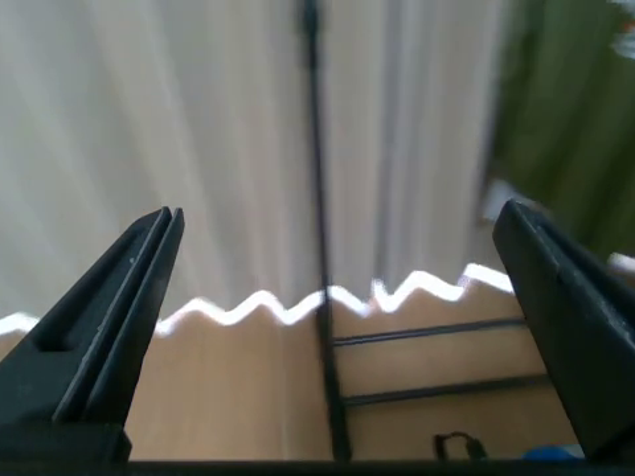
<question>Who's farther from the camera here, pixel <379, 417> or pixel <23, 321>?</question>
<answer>Pixel <23, 321>, it's more distant.</answer>
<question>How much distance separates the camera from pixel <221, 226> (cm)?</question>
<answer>Estimated at 101.5 centimeters.</answer>
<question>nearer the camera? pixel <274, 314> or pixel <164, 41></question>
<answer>It's pixel <164, 41>.</answer>
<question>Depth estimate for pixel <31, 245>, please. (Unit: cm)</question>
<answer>Looks like 98.7 centimeters.</answer>
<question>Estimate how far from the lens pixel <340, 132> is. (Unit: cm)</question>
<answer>Estimated at 88.7 centimeters.</answer>
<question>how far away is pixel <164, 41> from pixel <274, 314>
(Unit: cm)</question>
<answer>About 77.4 centimeters apart.</answer>
